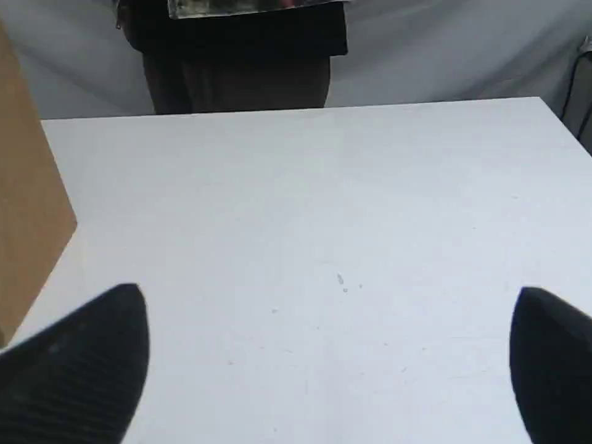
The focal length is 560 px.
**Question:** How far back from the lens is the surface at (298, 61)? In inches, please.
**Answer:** The depth is 33.0 in.

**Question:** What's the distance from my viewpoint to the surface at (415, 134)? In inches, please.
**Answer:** Around 24.5 in.

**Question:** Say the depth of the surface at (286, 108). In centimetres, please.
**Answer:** That's 87.9 cm.

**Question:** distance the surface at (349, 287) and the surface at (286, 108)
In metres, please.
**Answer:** Around 0.520 m, point to point.

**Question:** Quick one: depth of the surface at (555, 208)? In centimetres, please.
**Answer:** Around 48.5 cm.

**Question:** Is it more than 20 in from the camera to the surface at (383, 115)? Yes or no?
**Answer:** Yes

